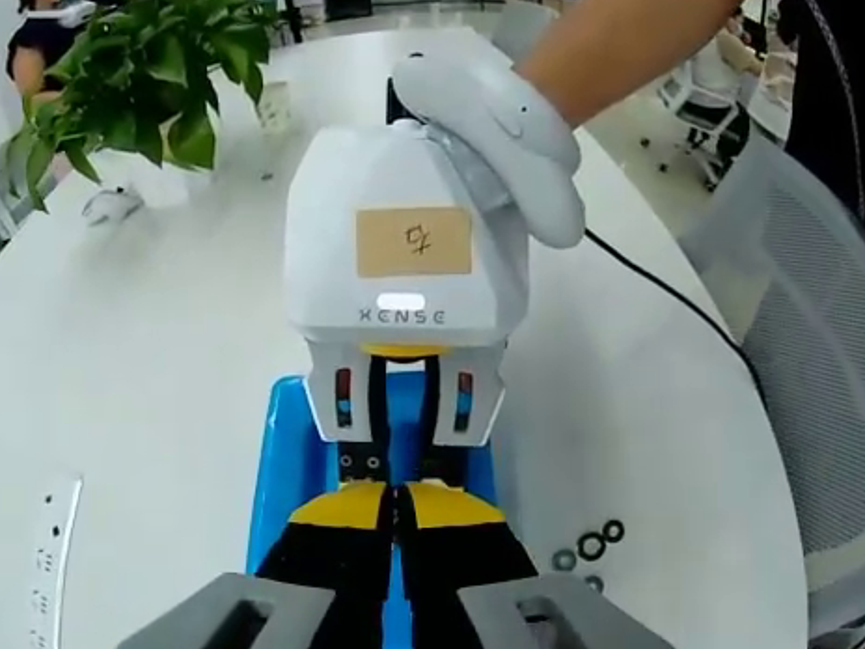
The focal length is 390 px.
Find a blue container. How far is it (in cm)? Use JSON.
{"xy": [297, 470], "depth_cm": 22.1}
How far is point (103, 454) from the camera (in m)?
0.24
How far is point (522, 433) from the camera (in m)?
0.24
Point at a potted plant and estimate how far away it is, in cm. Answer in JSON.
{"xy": [135, 71], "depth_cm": 27.6}
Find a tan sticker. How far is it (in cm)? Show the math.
Position in the image: (399, 239)
Endpoints: (358, 244), (470, 240)
Size in the image = √((470 − 358)² + (244 − 240)²) = 112 px
Actual size ≈ 2.5 cm
Distance from the camera = focal length × actual size ÷ size in the image = 390 × 2.5 ÷ 112 = 8.7 cm
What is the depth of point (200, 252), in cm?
40.2
